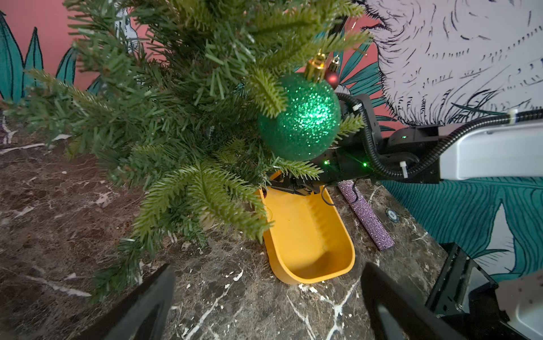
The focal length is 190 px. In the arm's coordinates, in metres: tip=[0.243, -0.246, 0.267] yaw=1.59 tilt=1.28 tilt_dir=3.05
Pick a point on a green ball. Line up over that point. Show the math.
Green ball: at (298, 135)
Where the gripper would land: (203, 334)
Error right in the image ≈ 0.007 m
Error up in the image ≈ 0.063 m
Image right, in the arm's axes = (cos(yaw), sin(yaw)) = (cos(1.59), sin(1.59)) = (-0.019, 1.000)
Image up, in the arm's axes = (-sin(yaw), cos(yaw)) = (-1.000, -0.019)
Move = error right * image right + error up * image up = 0.007 * (-0.019, 1.000) + 0.063 * (-1.000, -0.019) = (-0.063, 0.006) m
Target = tip + move = (0.243, -0.246) + (-0.063, 0.006) = (0.180, -0.240) m
Length of the move = sqrt((-0.063)^2 + 0.006^2) = 0.063 m
Lined up already (within 0.02 m)? 0.063 >= 0.02, so no
